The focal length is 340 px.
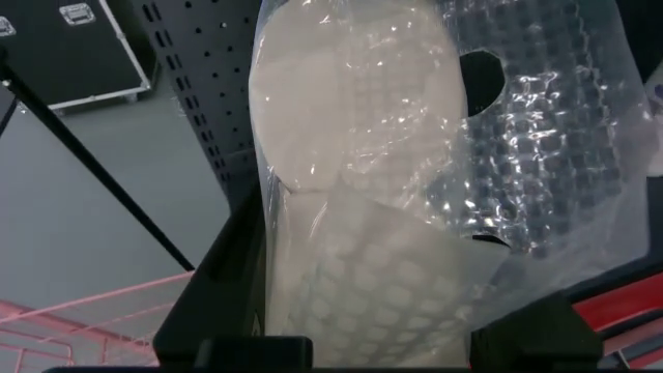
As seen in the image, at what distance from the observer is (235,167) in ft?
1.476

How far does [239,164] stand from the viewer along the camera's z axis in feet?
1.470

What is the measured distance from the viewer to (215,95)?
382mm

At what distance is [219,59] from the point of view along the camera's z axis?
36.0cm

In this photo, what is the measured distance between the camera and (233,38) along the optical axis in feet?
1.151

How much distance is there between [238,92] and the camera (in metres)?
0.388
